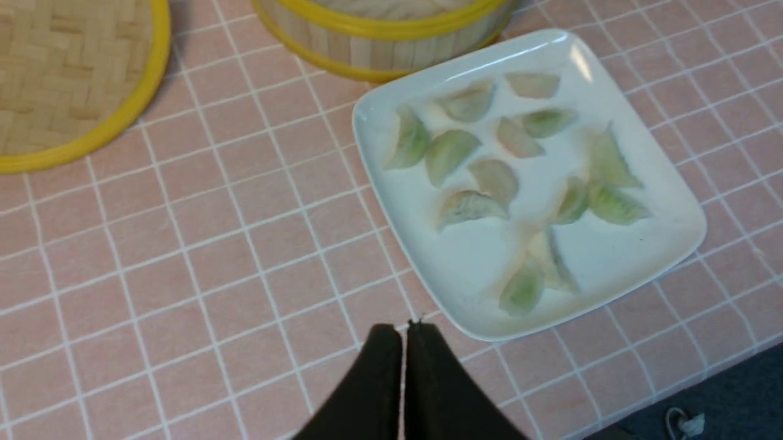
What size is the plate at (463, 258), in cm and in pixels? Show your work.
True size ≈ 23.5 cm
Opposite edges: (464, 55), (591, 309)
Size in the image = √((591 − 464)² + (309 − 55)²) = 284 px
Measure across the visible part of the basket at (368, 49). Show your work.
True size ≈ 18.6 cm
Opposite edges: (281, 41), (492, 41)
Size in the image = 492 − 281 = 211 px
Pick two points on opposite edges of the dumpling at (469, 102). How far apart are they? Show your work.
True size ≈ 2.9 cm
Opposite edges: (463, 89), (477, 120)
Size in the image = √((477 − 463)² + (120 − 89)²) = 34 px
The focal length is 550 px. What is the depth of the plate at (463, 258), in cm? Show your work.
Distance from the camera = focal length × true size / size in the image = 550 × 23.5 / 284 = 45.5 cm
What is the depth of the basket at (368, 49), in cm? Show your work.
Distance from the camera = focal length × true size / size in the image = 550 × 18.6 / 211 = 48.5 cm
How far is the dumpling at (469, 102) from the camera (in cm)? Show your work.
Distance from the camera = focal length × true size / size in the image = 550 × 2.9 / 34 = 46.9 cm
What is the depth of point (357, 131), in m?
0.439
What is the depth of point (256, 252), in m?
0.424
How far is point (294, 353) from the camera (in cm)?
39.9
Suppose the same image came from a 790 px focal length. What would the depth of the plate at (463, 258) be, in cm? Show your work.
Distance from the camera = focal length × true size / size in the image = 790 × 23.5 / 284 = 65.4 cm
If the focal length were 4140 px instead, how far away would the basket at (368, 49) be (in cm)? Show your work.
Distance from the camera = focal length × true size / size in the image = 4140 × 18.6 / 211 = 364.9 cm
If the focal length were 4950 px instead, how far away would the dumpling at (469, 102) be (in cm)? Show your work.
Distance from the camera = focal length × true size / size in the image = 4950 × 2.9 / 34 = 422.2 cm
